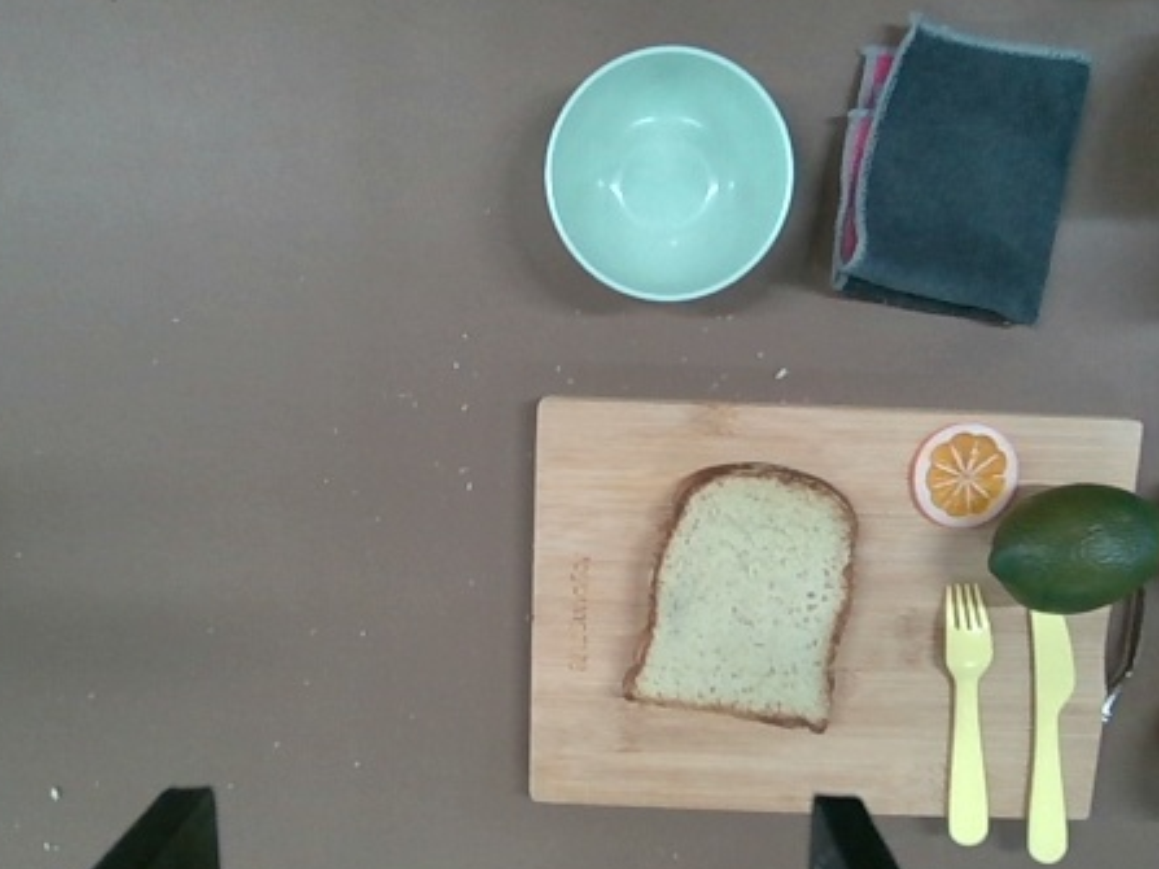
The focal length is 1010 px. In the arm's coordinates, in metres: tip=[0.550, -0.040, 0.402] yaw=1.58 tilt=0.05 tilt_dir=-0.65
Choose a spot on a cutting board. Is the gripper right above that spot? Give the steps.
Cutting board: at (615, 460)
Going straight down, the gripper lands at: (584, 451)
Error right in the picture ~ 0.017 m
Error up in the picture ~ -0.005 m
Picture right, in the arm's axes = (cos(yaw), sin(yaw)) = (cos(1.58), sin(1.58)) = (-0.009, 1.000)
Picture up, in the arm's axes = (-sin(yaw), cos(yaw)) = (-1.000, -0.009)
Move = error right * picture right + error up * picture up = 0.017 * (-0.009, 1.000) + (-0.005) * (-1.000, -0.009) = (0.005, 0.017) m
Target = tip + move = (0.550, -0.040) + (0.005, 0.017) = (0.555, -0.023) m
Distance to move = sqrt(0.005**2 + 0.017**2) = 0.018 m
Lined up (within 0.02 m)? 0.018 < 0.02, so yes
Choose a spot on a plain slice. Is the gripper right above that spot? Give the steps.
Plain slice: at (753, 579)
Going straight down, the gripper lands at: (584, 451)
Error right in the picture ~ 0.091 m
Error up in the picture ~ -0.069 m
Picture right, in the arm's axes = (cos(yaw), sin(yaw)) = (cos(1.58), sin(1.58)) = (-0.009, 1.000)
Picture up, in the arm's axes = (-sin(yaw), cos(yaw)) = (-1.000, -0.009)
Move = error right * picture right + error up * picture up = 0.091 * (-0.009, 1.000) + (-0.069) * (-1.000, -0.009) = (0.068, 0.092) m
Target = tip + move = (0.550, -0.040) + (0.068, 0.092) = (0.618, 0.052) m
Distance to move = sqrt(0.068**2 + 0.092**2) = 0.114 m
Lined up (within 0.02 m)? 0.114 >= 0.02, so no
